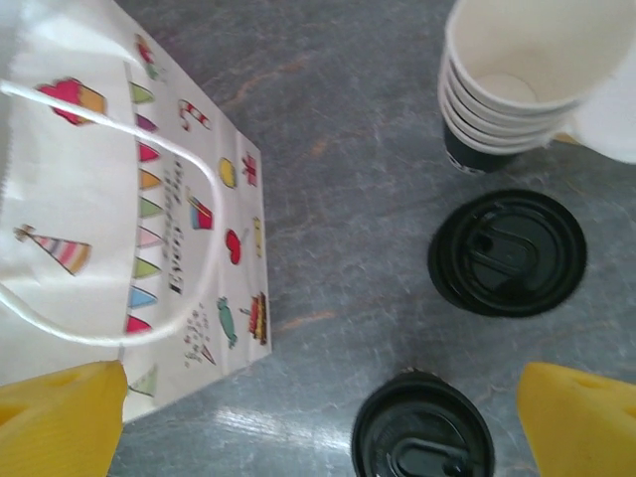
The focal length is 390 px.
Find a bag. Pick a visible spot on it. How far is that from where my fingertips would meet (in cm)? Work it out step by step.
Where the fingertips would meet: at (323, 381), depth ≈ 9.3 cm
Bag: at (133, 226), depth ≈ 19.2 cm
Forward = object depth - fingertip depth = 19.2 - 9.3 = 9.9 cm
Right of the fingertips ≈ -9.4 cm
Down from the fingertips ≈ -4.0 cm
Total distance = √(forward² + right² + down²) = √(9.9² + (-9.4)² + (-4.0)²) = 14.2 cm
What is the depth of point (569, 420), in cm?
7.6
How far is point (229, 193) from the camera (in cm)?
31.4
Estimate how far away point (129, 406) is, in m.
0.181
